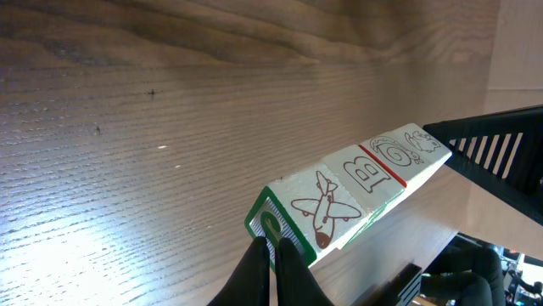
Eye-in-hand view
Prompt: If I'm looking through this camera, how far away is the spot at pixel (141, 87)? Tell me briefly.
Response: Roughly 17.0 cm.

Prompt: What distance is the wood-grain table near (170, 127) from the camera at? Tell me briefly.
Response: The depth is 18.6 cm.

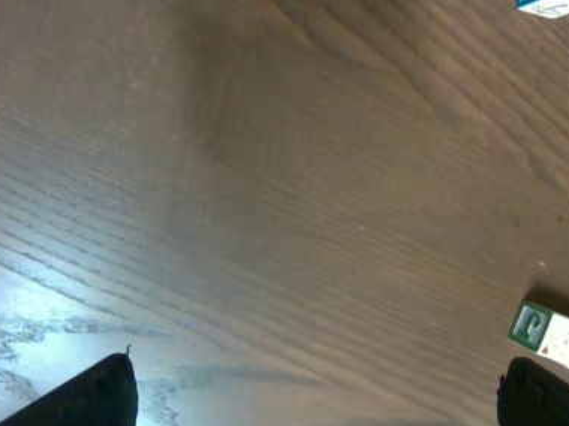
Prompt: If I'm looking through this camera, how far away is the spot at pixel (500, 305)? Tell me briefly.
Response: Roughly 33.0 cm.

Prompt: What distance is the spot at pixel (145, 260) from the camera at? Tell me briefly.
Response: The depth is 26.7 cm.

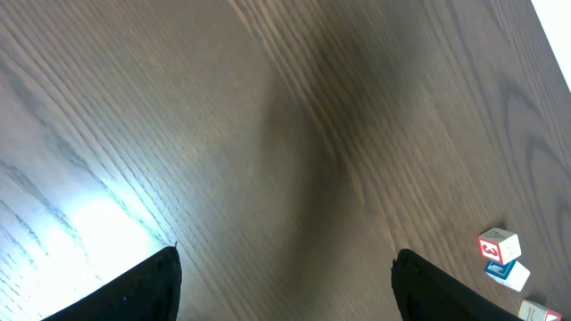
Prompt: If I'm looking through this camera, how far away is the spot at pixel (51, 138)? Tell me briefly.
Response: Roughly 24.2 cm.

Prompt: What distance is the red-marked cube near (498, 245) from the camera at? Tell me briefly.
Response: The depth is 34.9 cm.

